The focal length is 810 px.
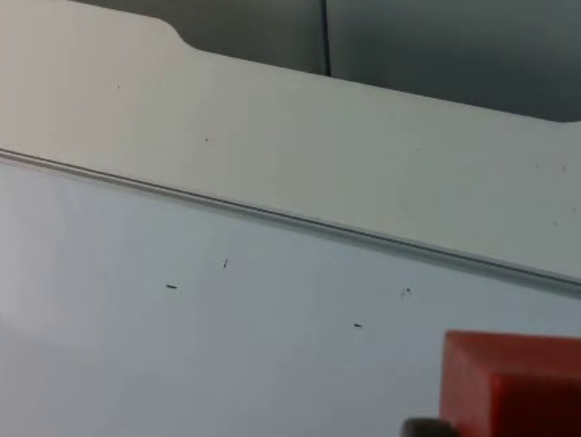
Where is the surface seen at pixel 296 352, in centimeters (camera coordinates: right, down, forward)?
(0.4, 9.1, 54.4)

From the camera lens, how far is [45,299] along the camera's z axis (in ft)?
1.93

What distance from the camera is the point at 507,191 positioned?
0.62 m

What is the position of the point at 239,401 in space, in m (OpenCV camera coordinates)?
(-0.033, 0.120, 0.524)

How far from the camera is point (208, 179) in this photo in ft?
2.15

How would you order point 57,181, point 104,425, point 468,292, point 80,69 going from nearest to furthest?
1. point 104,425
2. point 468,292
3. point 57,181
4. point 80,69

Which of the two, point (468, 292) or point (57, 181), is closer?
point (468, 292)

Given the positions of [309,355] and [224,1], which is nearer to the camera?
[309,355]

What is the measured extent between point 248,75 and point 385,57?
0.13 metres

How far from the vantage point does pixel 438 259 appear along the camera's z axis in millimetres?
581

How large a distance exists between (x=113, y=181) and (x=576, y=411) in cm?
59.6

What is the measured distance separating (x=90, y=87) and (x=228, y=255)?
0.781 ft

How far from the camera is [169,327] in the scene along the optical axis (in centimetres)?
56.5

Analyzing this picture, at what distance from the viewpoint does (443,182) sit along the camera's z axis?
63.4 cm

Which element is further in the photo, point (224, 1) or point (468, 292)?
point (224, 1)

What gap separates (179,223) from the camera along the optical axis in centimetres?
62.3

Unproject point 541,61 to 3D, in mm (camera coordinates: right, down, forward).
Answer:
(213, -133, 694)

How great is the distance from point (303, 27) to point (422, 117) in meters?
0.17

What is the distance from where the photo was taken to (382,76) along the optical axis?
0.78 meters

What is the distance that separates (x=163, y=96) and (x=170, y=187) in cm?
11.4

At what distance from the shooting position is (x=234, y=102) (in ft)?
2.33

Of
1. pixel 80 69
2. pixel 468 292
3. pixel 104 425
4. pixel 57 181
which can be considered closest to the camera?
pixel 104 425

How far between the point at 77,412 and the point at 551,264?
343 mm
